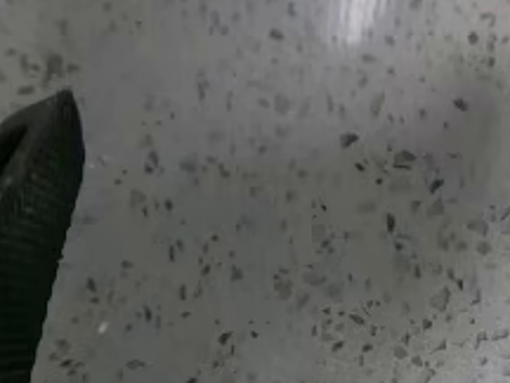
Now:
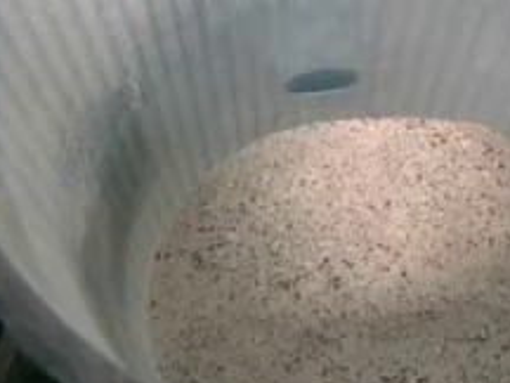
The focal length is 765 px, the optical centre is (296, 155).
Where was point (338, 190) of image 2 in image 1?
out of view
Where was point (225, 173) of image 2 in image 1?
out of view
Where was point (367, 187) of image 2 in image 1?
out of view
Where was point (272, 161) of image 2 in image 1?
out of view
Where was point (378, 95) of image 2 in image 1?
out of view
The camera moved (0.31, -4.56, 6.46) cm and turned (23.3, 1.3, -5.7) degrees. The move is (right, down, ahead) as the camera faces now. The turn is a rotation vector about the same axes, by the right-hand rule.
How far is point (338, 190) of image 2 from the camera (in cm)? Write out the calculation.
Same point in image 1: out of view, so can't triangulate
Depth ≈ 15.4 cm
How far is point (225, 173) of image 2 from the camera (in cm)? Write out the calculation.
Same point in image 1: out of view, so can't triangulate
Depth ≈ 15.6 cm
